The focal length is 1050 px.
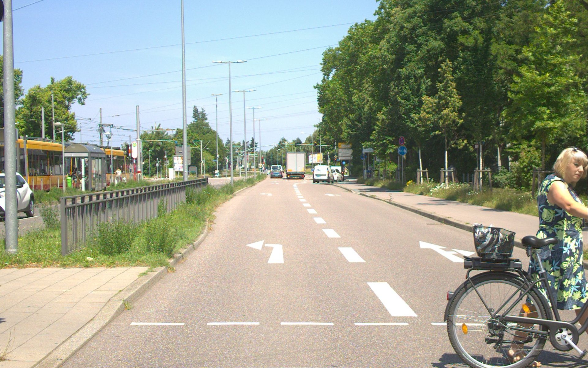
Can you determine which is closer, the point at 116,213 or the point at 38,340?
the point at 38,340

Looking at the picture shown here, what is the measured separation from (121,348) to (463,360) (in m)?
2.90

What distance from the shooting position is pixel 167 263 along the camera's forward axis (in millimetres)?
14723

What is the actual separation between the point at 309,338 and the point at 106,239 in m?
6.93

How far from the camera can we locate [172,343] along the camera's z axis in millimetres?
8907

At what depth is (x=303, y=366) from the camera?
792 cm

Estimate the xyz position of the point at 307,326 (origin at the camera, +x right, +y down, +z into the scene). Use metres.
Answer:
(0.14, 1.37, 9.87)

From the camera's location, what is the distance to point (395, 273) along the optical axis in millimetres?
14773

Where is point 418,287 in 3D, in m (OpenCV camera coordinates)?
(1.57, 1.32, 13.08)

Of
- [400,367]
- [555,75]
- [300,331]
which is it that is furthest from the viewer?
[555,75]

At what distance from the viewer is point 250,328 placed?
977cm

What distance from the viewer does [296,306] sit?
1127cm

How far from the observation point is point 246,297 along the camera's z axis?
12053 millimetres

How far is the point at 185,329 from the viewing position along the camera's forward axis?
31.9 feet

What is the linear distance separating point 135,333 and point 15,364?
1.79 meters

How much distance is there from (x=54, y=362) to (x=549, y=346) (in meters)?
3.66

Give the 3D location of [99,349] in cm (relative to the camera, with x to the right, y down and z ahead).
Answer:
(-159, 138, 865)

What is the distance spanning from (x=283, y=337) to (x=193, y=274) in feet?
18.6

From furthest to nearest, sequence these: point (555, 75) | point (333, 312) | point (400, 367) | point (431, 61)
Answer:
point (431, 61), point (555, 75), point (333, 312), point (400, 367)

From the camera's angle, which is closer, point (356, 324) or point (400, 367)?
point (400, 367)

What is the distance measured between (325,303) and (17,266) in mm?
5256

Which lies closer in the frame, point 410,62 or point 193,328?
point 193,328

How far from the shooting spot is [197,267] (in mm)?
15729
